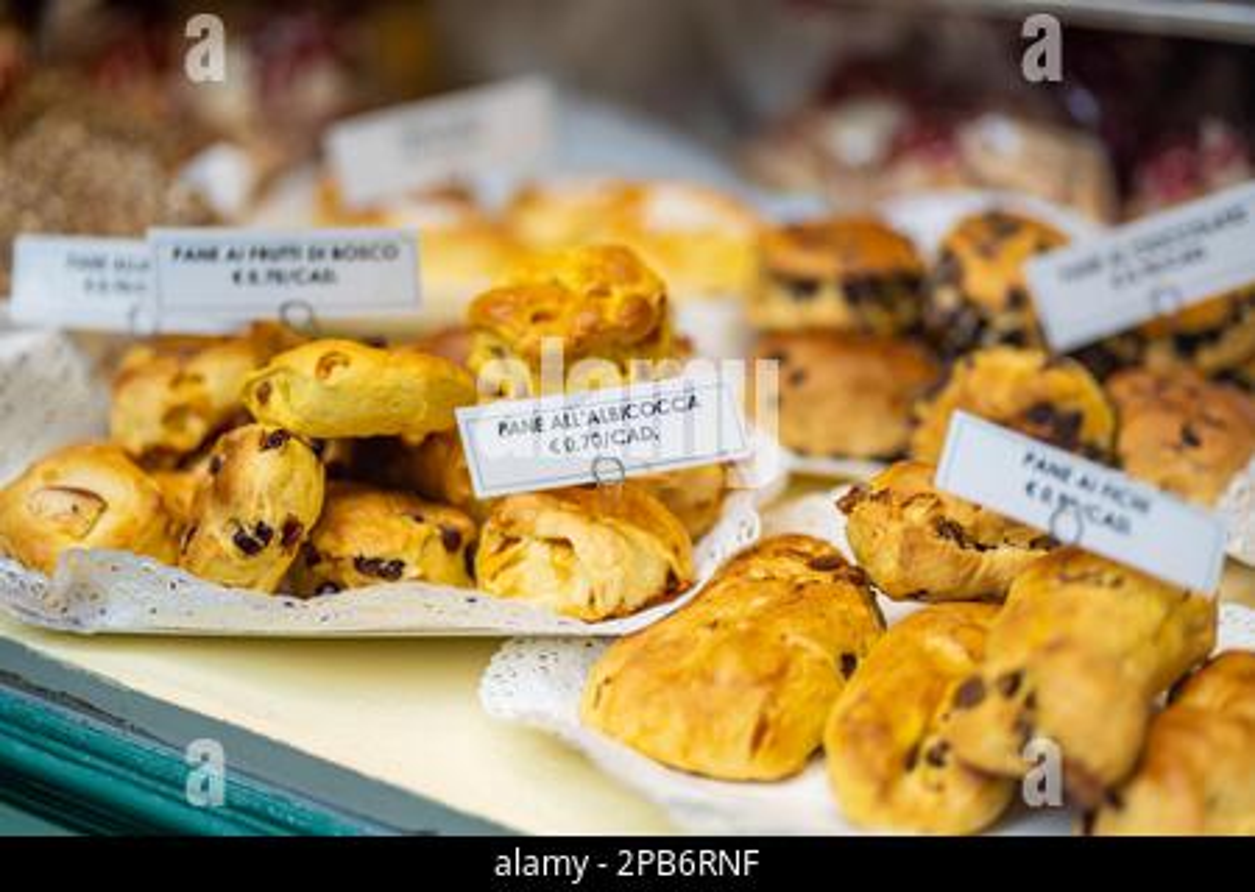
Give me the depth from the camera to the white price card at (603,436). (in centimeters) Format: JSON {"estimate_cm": 85.5}
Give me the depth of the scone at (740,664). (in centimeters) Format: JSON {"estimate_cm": 77.7}
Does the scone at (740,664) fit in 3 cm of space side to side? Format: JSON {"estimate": false}
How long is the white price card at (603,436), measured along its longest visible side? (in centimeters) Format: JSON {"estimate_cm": 9.3}
